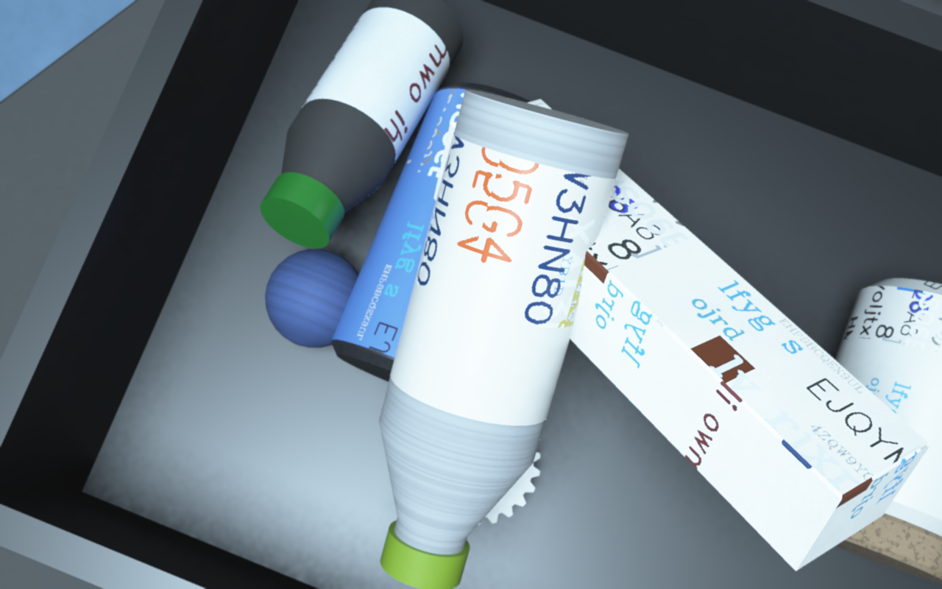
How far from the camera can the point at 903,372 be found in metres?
0.478

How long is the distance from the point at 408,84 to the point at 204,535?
21.4cm

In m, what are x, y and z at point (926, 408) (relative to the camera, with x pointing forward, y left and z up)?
(0.471, -0.175, -0.044)

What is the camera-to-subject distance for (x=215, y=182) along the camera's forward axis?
1.815 feet

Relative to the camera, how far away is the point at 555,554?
53.4 centimetres

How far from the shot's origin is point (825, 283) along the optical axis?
55.3cm

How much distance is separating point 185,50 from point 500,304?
0.519ft

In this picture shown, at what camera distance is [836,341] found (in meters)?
0.549

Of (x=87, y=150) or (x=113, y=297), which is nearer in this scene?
(x=113, y=297)

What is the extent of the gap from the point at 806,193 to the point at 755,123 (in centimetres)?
4.0

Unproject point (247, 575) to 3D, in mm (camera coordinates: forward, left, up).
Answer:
(485, 89, -111)

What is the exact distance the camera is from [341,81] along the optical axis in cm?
48.3

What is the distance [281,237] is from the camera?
0.553 m

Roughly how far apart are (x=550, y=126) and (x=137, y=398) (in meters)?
0.256

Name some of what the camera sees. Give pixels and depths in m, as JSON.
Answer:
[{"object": "box", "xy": [735, 382], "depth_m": 0.368}, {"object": "ball", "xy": [310, 296], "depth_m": 0.506}]

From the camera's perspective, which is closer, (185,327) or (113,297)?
(113,297)

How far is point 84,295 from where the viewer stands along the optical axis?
1.461ft

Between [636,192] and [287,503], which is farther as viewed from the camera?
[287,503]
